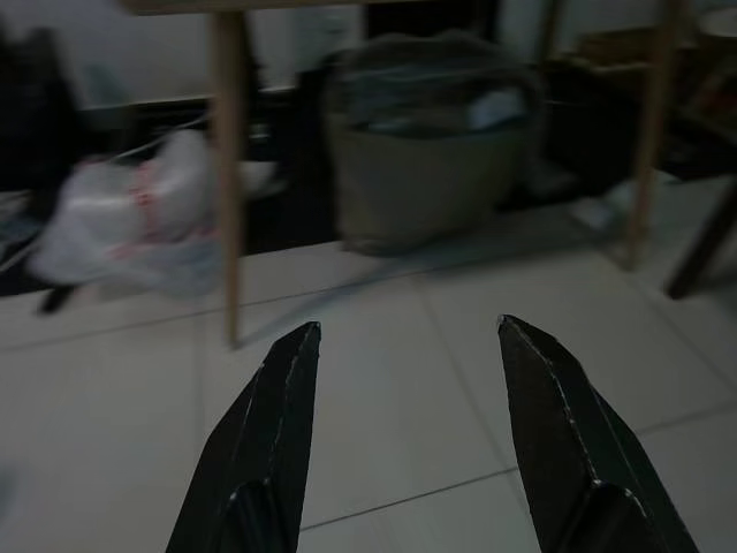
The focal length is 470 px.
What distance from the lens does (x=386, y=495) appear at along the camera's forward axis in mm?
851

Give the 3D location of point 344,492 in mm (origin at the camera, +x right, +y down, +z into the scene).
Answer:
(-52, 395, 854)

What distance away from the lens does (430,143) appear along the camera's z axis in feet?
3.26

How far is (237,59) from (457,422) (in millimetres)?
776

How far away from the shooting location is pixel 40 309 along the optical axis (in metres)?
1.14

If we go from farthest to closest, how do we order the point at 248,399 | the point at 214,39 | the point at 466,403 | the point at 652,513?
the point at 466,403 → the point at 214,39 → the point at 248,399 → the point at 652,513

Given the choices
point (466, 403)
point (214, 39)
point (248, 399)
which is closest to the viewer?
point (248, 399)

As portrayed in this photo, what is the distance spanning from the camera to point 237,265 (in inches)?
36.64

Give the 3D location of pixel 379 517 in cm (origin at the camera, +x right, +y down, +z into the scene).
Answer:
(1.0, 42.7, 82.6)

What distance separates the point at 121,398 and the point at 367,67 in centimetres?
90.8

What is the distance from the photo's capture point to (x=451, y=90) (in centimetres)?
105.4

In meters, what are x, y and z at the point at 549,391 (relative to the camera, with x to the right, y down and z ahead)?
(0.031, 0.021, 0.084)

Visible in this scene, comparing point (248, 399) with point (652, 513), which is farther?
point (248, 399)

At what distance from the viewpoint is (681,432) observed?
0.93 meters

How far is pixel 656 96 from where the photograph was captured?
999 mm

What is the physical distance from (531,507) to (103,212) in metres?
1.21

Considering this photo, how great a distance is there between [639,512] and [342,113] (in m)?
1.11

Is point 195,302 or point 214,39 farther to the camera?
point 195,302

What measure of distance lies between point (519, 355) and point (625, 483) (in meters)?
0.04

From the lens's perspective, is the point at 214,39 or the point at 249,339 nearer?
the point at 214,39

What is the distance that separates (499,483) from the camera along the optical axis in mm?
870

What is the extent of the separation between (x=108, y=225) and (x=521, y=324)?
119.0 centimetres

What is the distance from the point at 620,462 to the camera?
0.226ft
